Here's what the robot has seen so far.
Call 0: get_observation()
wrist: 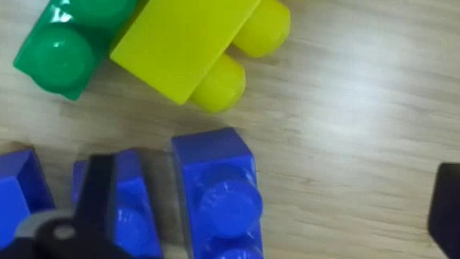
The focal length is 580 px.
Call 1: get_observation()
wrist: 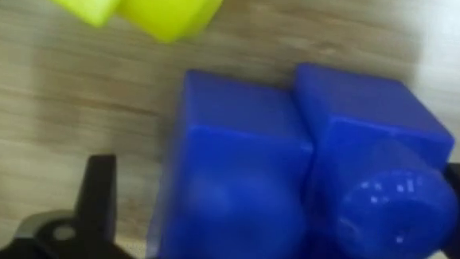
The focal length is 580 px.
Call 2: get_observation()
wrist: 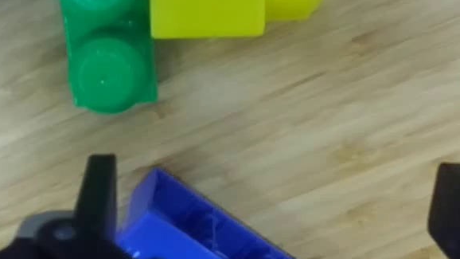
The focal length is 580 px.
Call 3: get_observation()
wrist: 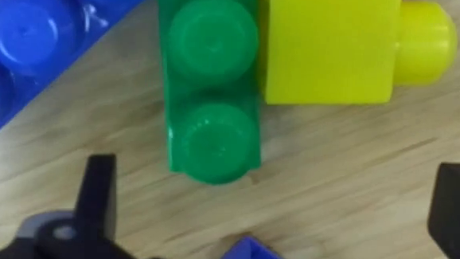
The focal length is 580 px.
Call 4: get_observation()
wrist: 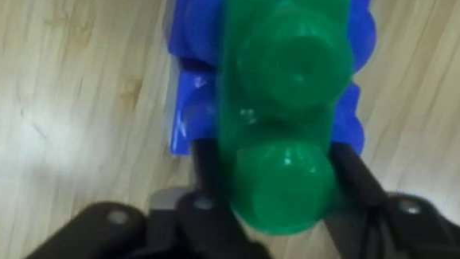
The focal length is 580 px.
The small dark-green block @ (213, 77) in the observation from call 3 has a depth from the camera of 6.7 inches.
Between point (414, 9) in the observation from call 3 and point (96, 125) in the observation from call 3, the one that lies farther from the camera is point (96, 125) in the observation from call 3.
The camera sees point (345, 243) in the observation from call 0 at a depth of 12.6 inches.
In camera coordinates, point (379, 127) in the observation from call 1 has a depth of 5.6 inches.
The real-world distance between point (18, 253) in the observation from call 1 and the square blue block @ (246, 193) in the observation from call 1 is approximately 2.0 inches.
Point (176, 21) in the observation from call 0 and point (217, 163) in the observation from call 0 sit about 2.4 inches from each other.
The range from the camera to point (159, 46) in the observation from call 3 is 7.3 inches.
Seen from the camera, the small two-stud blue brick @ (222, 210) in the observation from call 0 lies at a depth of 9.3 inches.
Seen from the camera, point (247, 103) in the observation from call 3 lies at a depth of 7.3 inches.
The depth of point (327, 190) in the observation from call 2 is 10.1 inches.
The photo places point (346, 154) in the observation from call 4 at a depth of 6.3 inches.
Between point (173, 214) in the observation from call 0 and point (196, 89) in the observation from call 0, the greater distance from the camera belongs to point (173, 214) in the observation from call 0.
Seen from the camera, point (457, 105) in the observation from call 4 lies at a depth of 10.1 inches.
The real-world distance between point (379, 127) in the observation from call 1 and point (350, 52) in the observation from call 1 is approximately 1.5 inches.
